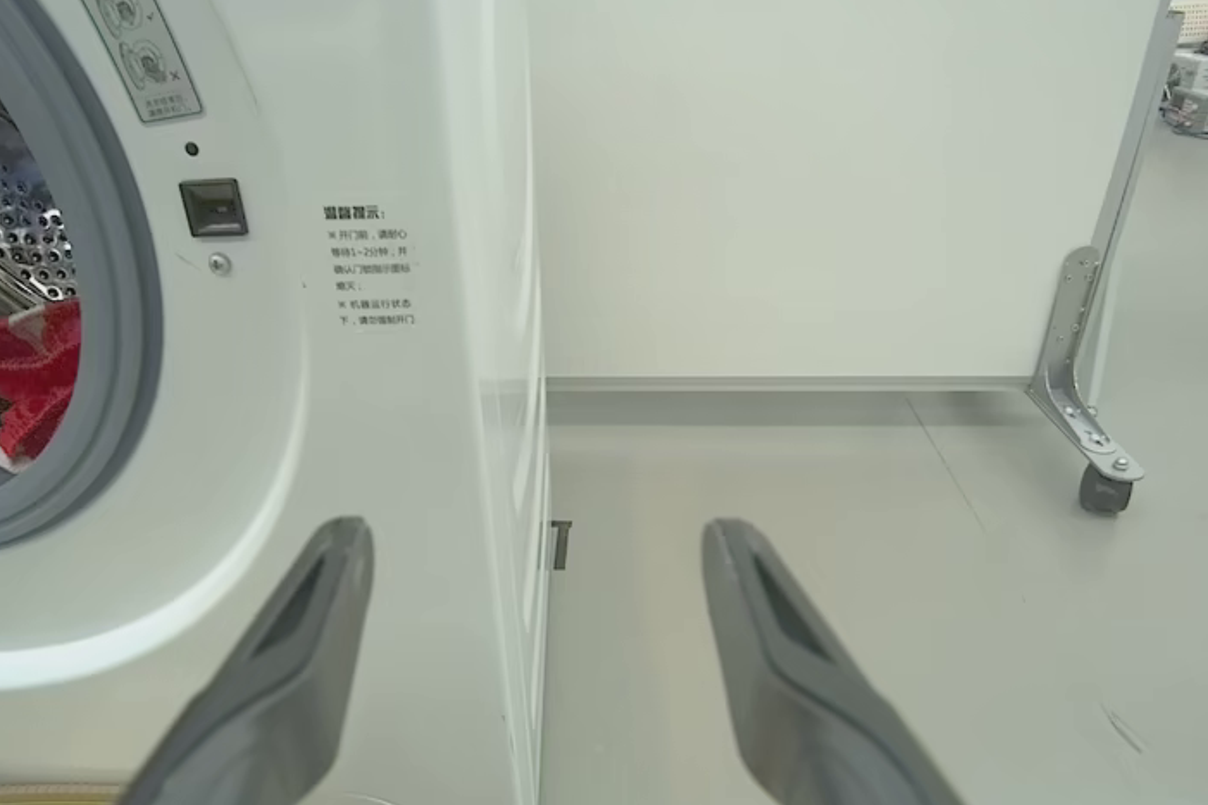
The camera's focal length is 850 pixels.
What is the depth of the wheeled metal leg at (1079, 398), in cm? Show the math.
Actual size ~ 23.4 cm
Edge pixels: (1059, 285), (1101, 512)
Apparent size = sqrt((1101 - 1059)**2 + (512 - 285)**2) = 231 px
Depth = focal length * actual size / apparent size = 850 * 23.4 / 231 = 86.1 cm
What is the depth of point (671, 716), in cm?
64.4
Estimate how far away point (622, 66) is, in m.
0.763
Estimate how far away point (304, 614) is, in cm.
8.7
